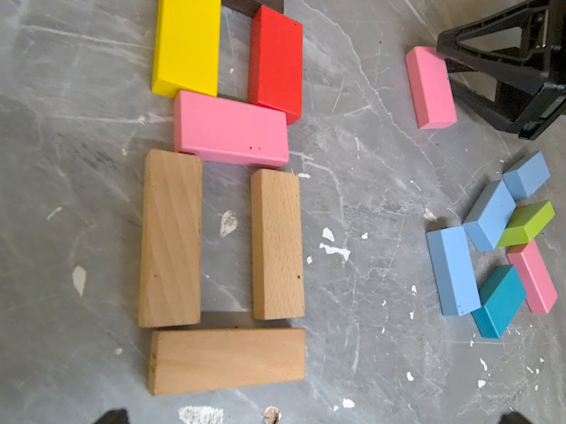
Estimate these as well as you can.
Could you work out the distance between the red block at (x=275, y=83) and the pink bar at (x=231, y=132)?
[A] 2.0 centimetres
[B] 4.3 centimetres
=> B
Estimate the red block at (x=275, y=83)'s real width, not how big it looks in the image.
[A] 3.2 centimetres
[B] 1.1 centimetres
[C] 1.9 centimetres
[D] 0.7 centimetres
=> A
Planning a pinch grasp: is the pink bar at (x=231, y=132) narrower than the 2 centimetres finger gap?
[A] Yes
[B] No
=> B
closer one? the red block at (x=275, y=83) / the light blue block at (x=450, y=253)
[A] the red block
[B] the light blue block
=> A
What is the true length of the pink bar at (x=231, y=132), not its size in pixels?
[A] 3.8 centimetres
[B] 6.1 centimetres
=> B
